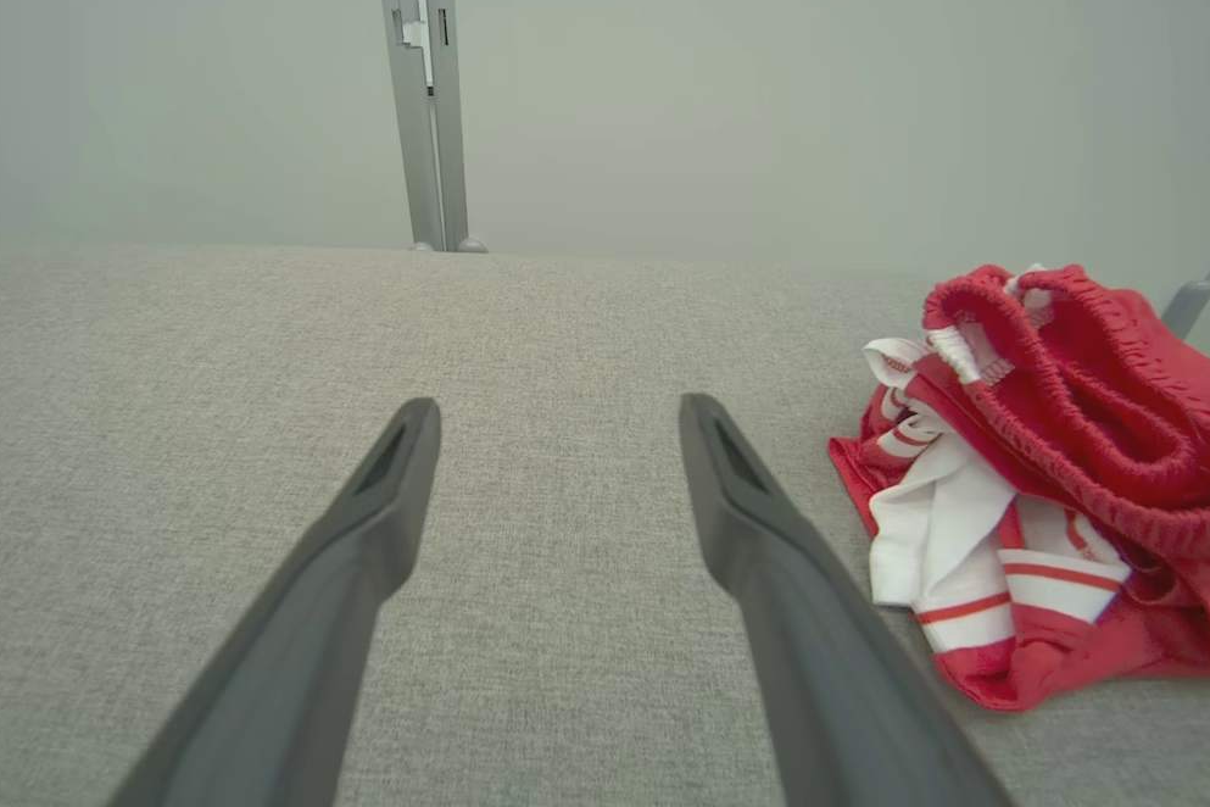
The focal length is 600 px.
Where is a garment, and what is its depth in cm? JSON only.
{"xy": [1152, 457], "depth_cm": 17.4}
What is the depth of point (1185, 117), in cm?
62.5
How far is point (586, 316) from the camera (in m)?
0.362
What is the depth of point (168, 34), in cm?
65.1
